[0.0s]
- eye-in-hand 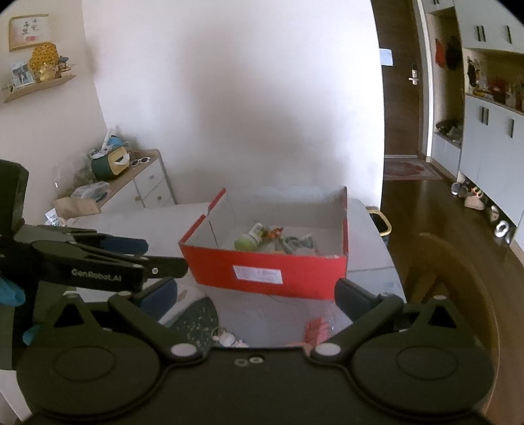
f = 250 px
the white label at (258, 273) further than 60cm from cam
no
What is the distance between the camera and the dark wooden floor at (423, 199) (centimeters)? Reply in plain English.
It's roughly 175.1cm from the lens.
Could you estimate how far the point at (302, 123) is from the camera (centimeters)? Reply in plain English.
Approximately 110.9cm.
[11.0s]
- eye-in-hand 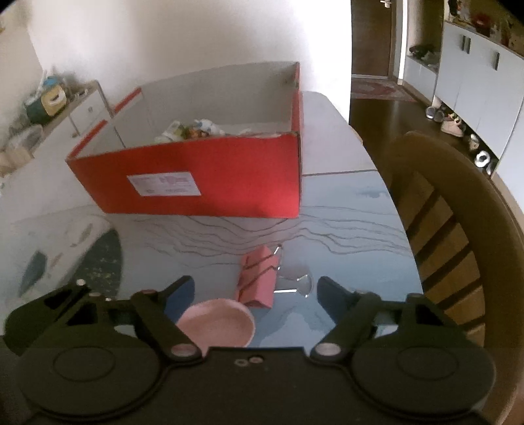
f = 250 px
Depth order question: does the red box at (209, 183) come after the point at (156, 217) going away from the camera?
no
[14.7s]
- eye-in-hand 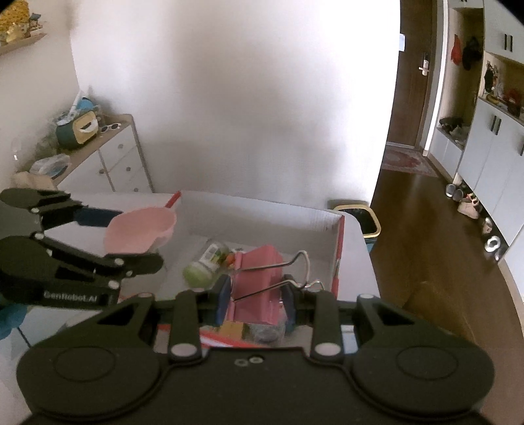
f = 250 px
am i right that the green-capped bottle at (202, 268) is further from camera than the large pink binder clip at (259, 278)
yes
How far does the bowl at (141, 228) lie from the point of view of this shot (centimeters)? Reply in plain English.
It's about 20.6cm away.
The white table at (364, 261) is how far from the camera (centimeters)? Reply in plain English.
Around 39.0cm.
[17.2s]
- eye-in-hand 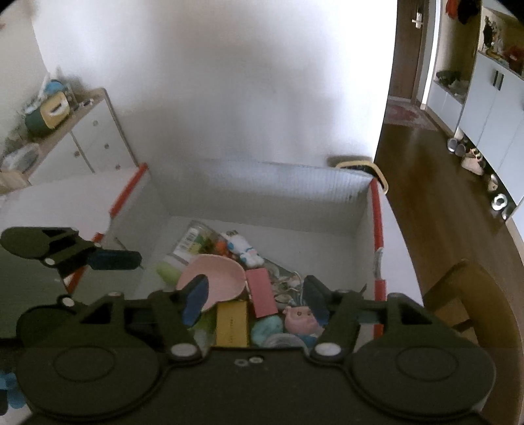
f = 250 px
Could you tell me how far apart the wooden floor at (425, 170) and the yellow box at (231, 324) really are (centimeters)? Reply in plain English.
~177.5cm
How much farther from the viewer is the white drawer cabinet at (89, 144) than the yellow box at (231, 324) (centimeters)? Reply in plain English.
Looks like 57.6cm.
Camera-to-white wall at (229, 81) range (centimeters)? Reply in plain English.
Its depth is about 84.6cm.
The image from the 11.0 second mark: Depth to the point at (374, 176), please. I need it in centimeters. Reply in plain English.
26.9cm.
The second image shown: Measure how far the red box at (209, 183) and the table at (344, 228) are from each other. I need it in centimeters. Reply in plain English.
Roughly 13.7cm in a straight line.
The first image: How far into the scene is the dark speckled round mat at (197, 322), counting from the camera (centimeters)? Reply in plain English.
Looks like 37.2cm.
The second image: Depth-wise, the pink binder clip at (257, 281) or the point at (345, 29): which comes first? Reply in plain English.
The pink binder clip at (257, 281), I think.
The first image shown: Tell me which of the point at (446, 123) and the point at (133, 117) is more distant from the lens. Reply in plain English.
It's the point at (446, 123).
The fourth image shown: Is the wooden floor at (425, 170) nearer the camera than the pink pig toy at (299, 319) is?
no
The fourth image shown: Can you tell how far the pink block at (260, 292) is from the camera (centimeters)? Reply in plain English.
It's 22.8cm away.
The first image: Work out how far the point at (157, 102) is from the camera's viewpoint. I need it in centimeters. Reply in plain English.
Estimated at 111.4cm.
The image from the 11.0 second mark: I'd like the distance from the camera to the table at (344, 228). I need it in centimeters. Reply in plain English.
Its depth is about 23.1cm.
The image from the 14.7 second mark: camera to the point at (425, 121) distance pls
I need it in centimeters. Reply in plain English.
Roughly 201.0cm from the viewpoint.
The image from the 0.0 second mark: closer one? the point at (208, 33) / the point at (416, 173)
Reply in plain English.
The nearer one is the point at (208, 33).
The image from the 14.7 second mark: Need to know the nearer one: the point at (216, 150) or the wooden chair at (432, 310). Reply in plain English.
Looks like the wooden chair at (432, 310).
